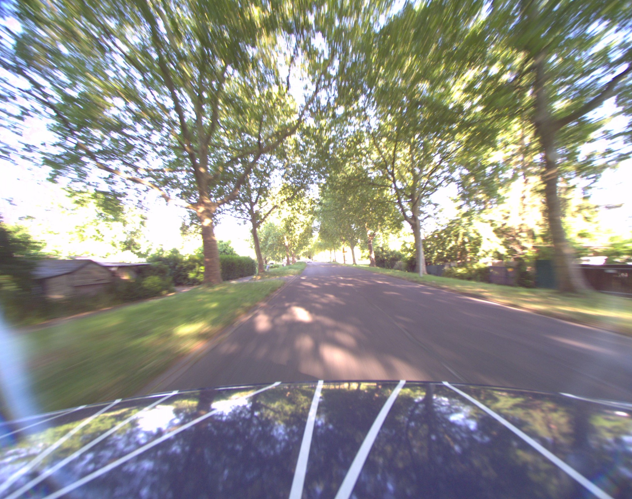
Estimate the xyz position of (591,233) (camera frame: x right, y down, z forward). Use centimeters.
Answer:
(1778, -100, 1528)

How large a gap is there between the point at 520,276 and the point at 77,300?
25779 millimetres

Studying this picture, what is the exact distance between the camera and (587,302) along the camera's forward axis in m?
6.74

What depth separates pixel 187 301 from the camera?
338 inches

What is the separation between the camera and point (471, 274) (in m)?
20.9

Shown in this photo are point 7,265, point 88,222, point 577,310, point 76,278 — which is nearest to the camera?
point 577,310

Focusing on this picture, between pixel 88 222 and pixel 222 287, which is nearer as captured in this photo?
pixel 222 287

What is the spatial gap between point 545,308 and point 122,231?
189 ft

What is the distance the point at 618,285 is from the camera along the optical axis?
11331 mm

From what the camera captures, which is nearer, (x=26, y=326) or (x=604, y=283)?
(x=26, y=326)

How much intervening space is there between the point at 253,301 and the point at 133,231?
57.5m

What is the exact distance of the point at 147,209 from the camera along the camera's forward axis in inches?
685

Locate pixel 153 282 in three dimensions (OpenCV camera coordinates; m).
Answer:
(-10.46, 2.16, 15.75)

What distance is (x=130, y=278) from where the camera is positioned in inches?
557

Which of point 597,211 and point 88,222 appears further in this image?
point 88,222

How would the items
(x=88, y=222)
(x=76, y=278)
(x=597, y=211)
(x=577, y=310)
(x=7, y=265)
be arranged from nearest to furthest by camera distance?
1. (x=577, y=310)
2. (x=7, y=265)
3. (x=76, y=278)
4. (x=597, y=211)
5. (x=88, y=222)

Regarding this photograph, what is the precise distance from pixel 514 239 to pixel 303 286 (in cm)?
2511

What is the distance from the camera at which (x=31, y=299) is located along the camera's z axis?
954 centimetres

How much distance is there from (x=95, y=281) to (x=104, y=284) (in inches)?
20.6

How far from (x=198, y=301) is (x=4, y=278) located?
628cm

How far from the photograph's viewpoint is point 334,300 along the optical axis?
9.55 metres

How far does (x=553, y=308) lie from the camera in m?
6.44

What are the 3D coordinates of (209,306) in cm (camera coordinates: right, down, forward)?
(-352, 190, 800)
